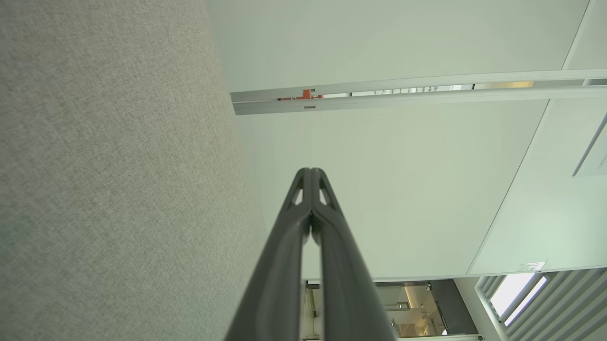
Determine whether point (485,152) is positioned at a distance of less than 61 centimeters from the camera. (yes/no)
No
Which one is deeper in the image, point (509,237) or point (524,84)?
Point (509,237)
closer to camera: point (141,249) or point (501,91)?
Point (141,249)
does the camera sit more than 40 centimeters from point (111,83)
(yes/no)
No
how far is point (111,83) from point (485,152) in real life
Approximately 97.3 centimeters
